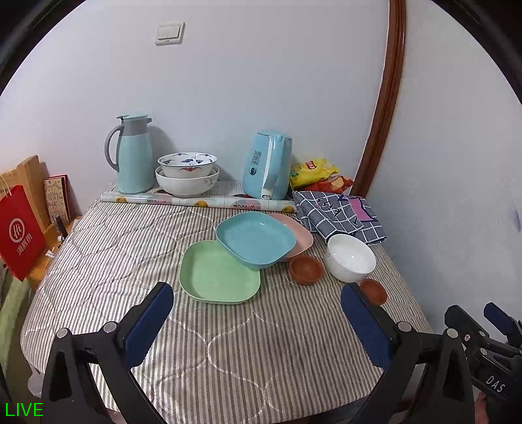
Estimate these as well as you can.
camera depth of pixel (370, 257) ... 16 inches
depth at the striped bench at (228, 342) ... 10 inches
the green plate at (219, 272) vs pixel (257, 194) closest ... the green plate at (219, 272)
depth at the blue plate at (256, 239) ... 16 inches
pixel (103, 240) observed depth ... 15 inches
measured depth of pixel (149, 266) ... 14 inches
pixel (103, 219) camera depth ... 17 inches
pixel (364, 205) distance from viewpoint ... 23 inches
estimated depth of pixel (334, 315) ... 13 inches
